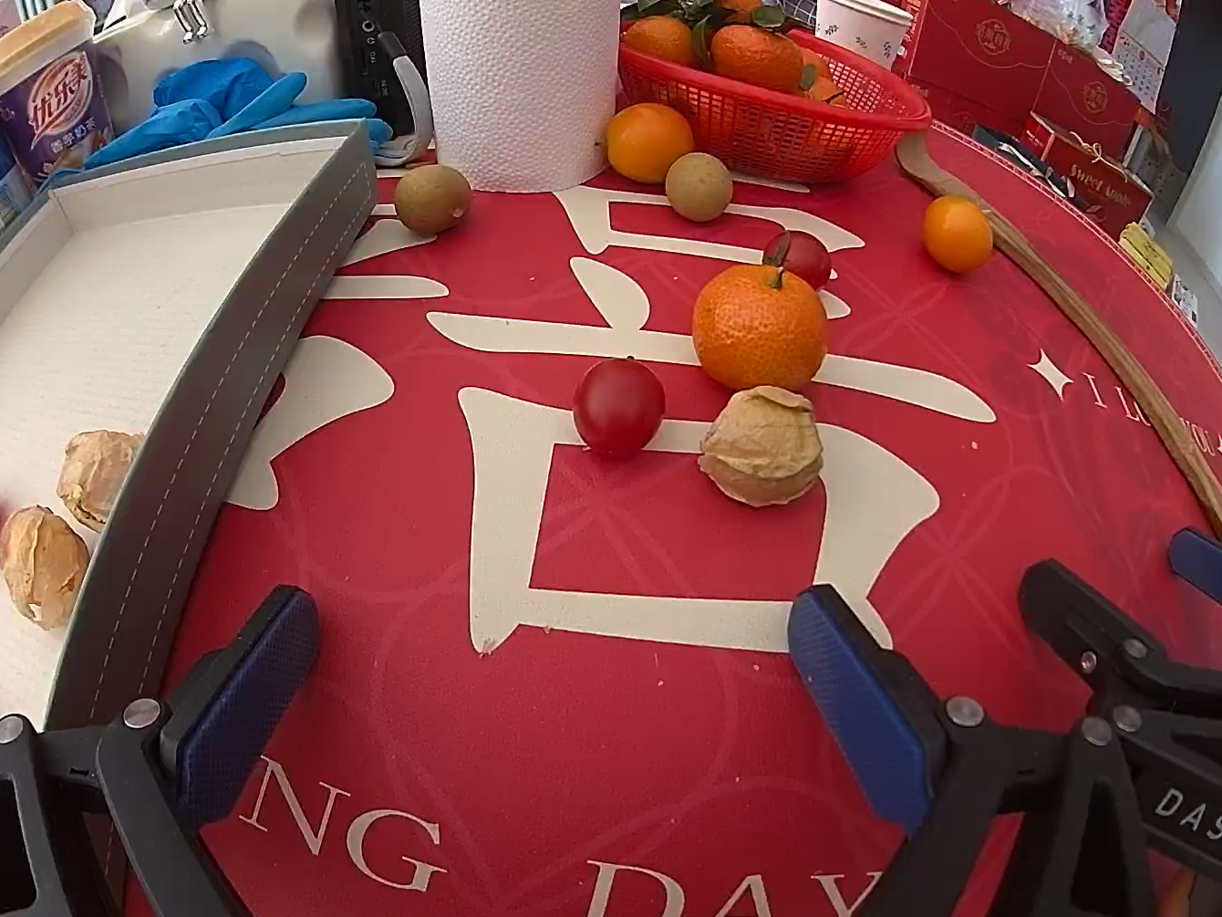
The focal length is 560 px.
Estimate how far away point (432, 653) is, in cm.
10.8
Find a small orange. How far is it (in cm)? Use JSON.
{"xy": [954, 228], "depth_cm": 17.1}
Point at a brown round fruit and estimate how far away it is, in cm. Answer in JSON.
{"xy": [431, 195], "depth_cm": 17.5}
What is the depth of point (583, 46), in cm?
16.7
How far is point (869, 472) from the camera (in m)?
0.133
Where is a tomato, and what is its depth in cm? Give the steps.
Location: (619, 405)
Edge pixels: (619, 359), (619, 455)
Size in the image = 455 - 359 = 96 px
True size ≈ 2.2 cm
Distance = focal length × true size / size in the image = 560 × 2.2 / 96 = 12.8 cm
